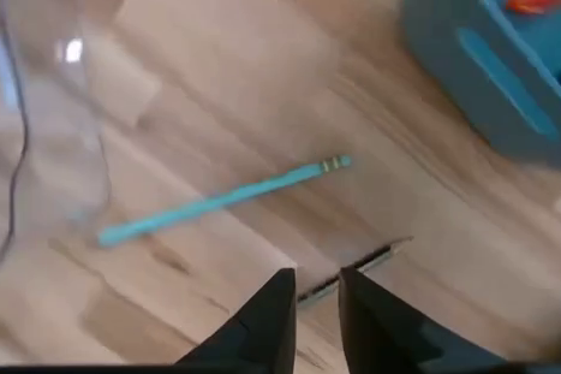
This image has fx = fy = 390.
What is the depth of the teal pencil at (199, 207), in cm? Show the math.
True size ≈ 18.2 cm
Edge pixels: (97, 240), (350, 159)
Size in the image = √((350 − 97)² + (240 − 159)²) = 266 px
Distance from the camera = focal length × true size / size in the image = 390 × 18.2 / 266 = 26.7 cm
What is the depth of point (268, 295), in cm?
8.6
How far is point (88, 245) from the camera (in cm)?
27.1
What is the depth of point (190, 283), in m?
0.272
